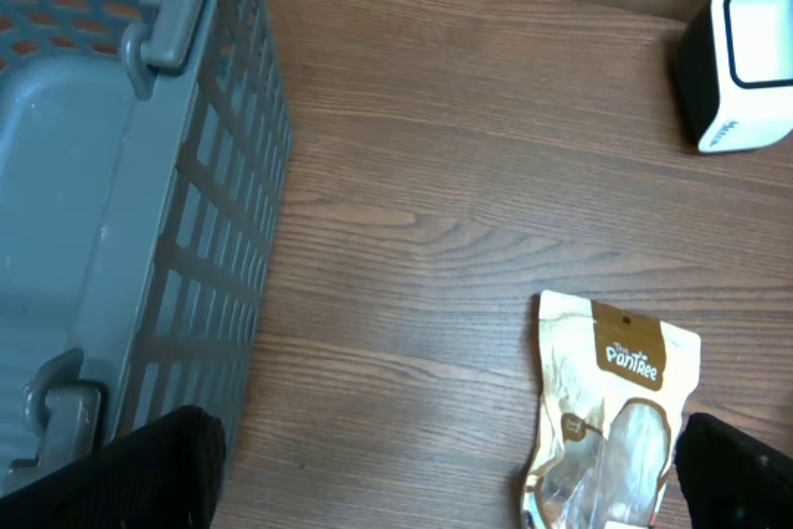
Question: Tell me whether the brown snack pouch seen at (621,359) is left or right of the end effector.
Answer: right

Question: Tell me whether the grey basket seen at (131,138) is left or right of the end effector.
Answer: left

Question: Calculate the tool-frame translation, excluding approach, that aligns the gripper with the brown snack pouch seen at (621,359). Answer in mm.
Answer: 137 millimeters right, then 157 millimeters down

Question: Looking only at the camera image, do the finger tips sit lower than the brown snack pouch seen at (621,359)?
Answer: yes

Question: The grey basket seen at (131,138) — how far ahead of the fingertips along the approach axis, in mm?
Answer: 89 millimeters

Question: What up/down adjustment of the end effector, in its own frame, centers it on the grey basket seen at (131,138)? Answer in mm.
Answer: 41 millimeters up

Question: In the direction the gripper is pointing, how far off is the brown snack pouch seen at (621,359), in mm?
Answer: 231 millimeters

